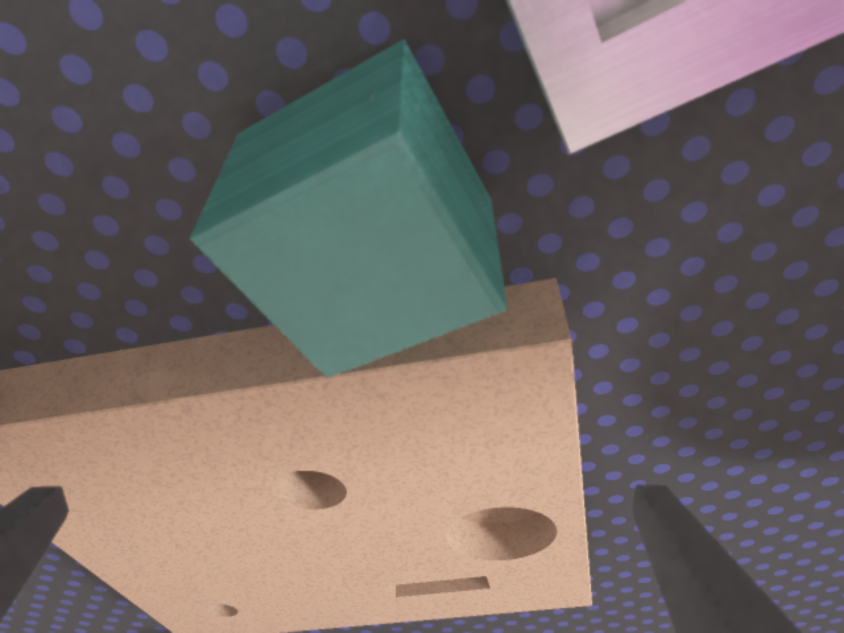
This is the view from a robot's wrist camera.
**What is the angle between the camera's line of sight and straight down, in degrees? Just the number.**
43

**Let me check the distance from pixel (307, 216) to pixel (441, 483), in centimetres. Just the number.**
10.5

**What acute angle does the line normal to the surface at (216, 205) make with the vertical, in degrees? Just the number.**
90

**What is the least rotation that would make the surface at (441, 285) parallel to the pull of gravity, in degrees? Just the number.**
90

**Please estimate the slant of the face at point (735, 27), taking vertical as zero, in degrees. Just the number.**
90

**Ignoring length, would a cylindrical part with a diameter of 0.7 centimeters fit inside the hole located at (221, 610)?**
yep

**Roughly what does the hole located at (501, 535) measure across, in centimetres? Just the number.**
3.5

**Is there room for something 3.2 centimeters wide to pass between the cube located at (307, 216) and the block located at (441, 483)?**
nope

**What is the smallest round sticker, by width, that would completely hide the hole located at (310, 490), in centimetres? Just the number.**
2.1

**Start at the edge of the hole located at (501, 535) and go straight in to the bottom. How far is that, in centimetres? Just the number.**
1.3

